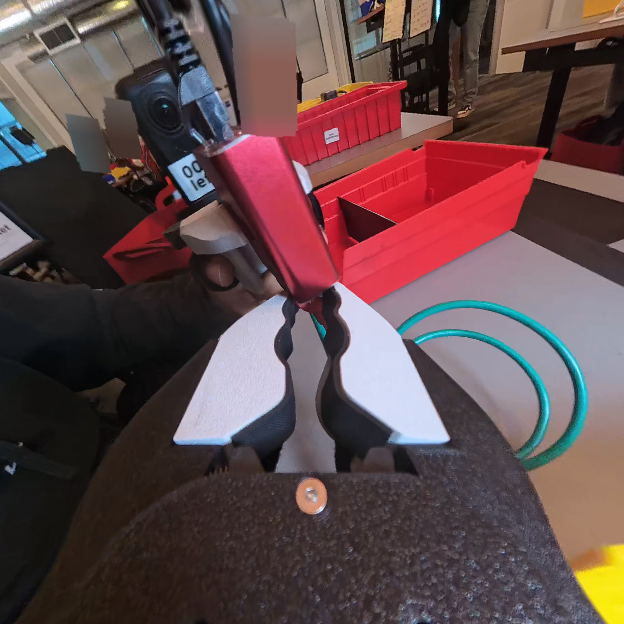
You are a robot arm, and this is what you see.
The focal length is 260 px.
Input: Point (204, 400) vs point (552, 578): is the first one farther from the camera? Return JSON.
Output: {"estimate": true}
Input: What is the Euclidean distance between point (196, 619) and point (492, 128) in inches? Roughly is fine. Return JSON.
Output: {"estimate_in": 146}
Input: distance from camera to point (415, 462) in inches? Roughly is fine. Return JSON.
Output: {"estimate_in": 2}
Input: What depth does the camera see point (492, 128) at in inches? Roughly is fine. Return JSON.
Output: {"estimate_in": 104}
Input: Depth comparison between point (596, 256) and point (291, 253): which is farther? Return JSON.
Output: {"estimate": "point (596, 256)"}
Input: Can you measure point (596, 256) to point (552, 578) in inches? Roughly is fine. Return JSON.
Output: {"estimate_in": 16}
